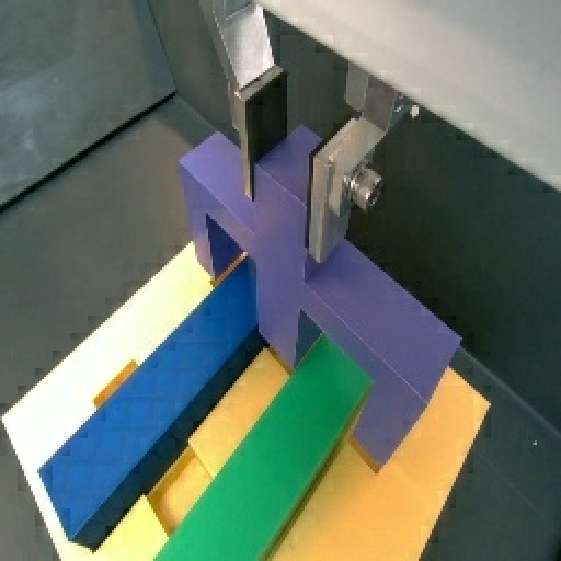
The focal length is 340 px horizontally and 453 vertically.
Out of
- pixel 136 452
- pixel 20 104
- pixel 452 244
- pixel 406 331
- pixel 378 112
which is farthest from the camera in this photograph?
pixel 20 104

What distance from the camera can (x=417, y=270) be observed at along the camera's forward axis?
12.28 inches

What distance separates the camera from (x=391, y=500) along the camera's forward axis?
0.652ft

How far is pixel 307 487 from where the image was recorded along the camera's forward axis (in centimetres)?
18.2

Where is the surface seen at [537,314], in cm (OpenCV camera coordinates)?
(19.7, 1.9, 25.2)

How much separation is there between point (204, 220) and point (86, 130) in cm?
31.5

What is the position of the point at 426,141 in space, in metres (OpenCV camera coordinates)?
(0.121, -0.083, 0.272)

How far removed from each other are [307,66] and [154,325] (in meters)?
0.225

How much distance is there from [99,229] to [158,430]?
0.241 metres

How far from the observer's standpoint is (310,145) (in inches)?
5.85

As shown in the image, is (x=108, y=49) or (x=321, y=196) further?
(x=108, y=49)

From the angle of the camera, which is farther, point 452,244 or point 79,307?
point 79,307

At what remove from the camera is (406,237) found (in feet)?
1.020

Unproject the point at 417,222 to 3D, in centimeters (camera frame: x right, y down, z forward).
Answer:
(12.5, -3.8, 29.8)

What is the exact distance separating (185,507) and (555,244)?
0.280 metres

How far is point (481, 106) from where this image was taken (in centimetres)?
6.5

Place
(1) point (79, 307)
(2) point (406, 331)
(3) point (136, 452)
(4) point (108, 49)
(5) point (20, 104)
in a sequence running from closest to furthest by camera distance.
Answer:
(2) point (406, 331) < (3) point (136, 452) < (1) point (79, 307) < (5) point (20, 104) < (4) point (108, 49)

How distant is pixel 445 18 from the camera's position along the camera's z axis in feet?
0.203

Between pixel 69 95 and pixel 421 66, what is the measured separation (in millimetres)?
467

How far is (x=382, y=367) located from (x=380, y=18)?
99mm

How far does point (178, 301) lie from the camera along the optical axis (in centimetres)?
26.2

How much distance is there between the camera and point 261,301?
19.5 centimetres

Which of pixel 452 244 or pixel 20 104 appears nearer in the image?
pixel 452 244
